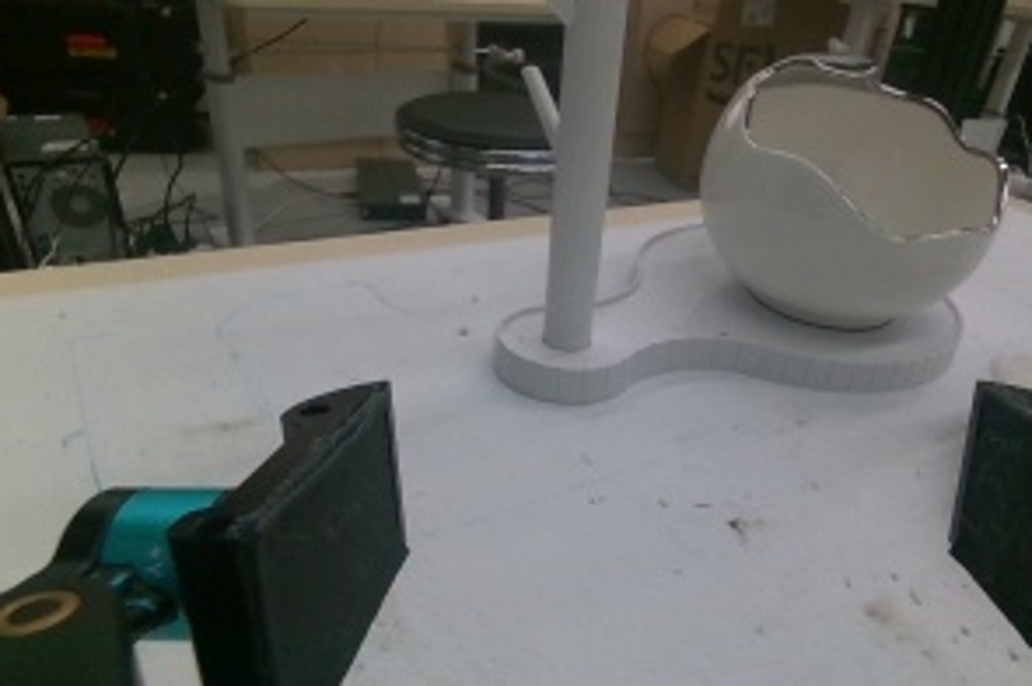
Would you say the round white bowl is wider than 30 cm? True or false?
False.
